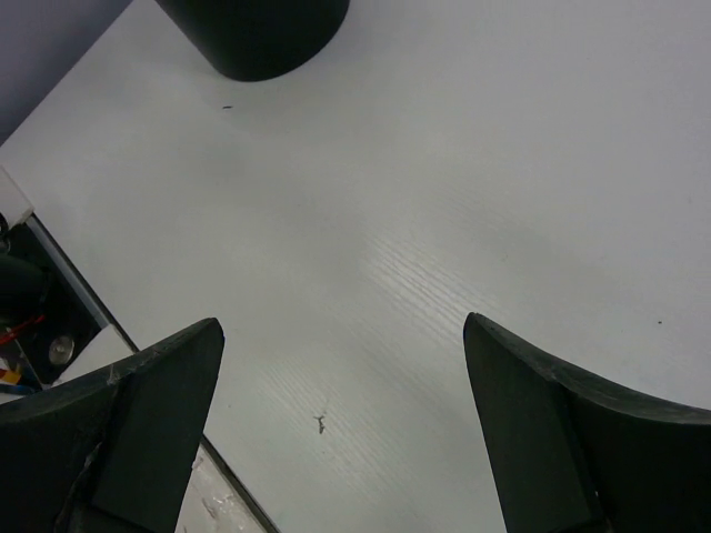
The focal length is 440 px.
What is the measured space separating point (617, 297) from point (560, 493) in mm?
244

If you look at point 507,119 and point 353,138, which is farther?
point 353,138

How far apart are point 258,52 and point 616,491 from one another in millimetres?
454

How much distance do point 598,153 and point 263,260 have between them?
0.274 meters

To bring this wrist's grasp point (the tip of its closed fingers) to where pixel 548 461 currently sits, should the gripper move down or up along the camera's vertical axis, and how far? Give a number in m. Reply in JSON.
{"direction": "down", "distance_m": 0.018}

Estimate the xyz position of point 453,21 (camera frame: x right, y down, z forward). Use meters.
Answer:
(0.089, -0.229, 0.401)

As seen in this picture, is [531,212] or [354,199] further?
[354,199]

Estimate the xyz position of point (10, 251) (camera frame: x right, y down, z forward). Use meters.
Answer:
(-0.384, -0.020, 0.481)

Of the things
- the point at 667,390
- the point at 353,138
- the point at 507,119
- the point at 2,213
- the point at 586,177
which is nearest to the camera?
the point at 667,390

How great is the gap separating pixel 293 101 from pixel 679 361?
1.237 ft

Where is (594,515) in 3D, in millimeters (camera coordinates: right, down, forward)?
(38, 40, 70)

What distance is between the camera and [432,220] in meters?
0.341

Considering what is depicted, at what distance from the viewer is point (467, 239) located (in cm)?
32.8

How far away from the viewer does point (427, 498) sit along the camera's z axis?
0.278 metres

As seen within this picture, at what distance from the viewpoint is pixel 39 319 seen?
42.8 centimetres

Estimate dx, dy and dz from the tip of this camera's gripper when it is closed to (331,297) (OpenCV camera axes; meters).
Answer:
(-0.015, 0.002, 0.197)

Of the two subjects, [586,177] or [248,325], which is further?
[248,325]

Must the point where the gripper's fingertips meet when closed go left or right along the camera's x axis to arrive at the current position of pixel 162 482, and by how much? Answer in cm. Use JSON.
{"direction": "left", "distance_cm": 4.1}

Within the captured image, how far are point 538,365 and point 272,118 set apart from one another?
1.293 ft

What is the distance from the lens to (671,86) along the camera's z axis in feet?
1.045

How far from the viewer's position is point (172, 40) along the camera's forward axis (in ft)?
1.726

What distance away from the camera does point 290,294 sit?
1.174ft

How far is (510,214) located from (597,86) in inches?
4.95

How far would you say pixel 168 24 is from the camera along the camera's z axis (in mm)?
540

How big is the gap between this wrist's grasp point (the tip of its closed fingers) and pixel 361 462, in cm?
18.6

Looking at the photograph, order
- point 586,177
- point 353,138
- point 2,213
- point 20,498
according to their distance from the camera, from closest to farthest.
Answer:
point 20,498
point 586,177
point 353,138
point 2,213

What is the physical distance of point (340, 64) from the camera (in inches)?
16.80
